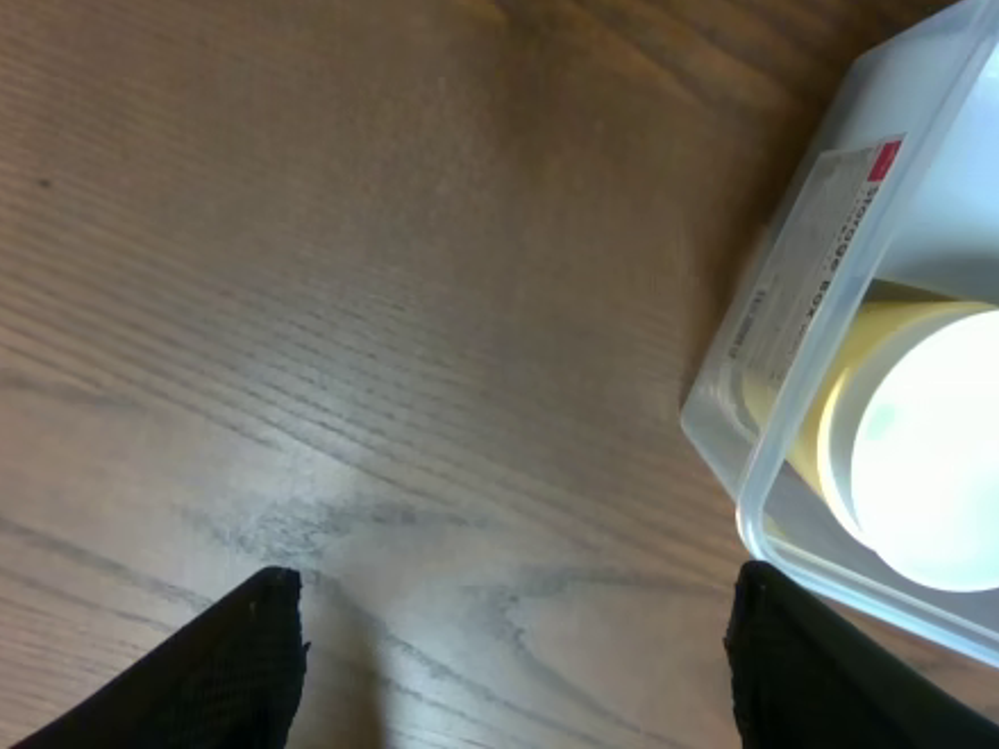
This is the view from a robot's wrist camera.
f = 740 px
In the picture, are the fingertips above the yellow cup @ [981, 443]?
no
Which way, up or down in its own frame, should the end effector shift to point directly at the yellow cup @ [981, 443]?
down
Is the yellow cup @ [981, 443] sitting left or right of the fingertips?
right
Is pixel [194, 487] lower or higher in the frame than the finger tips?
higher
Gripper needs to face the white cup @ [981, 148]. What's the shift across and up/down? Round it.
right: 14 centimetres, up: 3 centimetres
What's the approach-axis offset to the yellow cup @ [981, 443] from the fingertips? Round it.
around 9 centimetres
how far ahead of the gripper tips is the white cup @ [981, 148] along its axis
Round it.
around 15 centimetres
